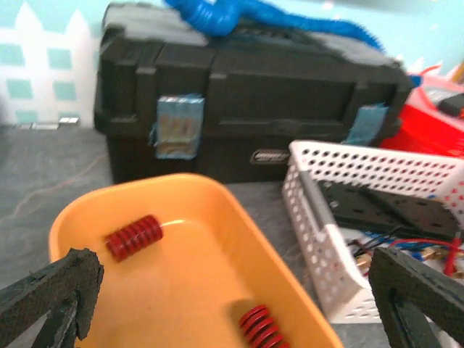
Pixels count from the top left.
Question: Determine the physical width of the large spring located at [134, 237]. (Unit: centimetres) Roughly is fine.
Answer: About 3 cm

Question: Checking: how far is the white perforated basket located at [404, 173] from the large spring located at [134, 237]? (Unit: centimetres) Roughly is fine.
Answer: About 39 cm

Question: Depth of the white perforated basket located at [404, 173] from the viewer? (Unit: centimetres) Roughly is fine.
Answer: About 43 cm

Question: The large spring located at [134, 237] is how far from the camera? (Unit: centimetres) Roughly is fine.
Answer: About 28 cm

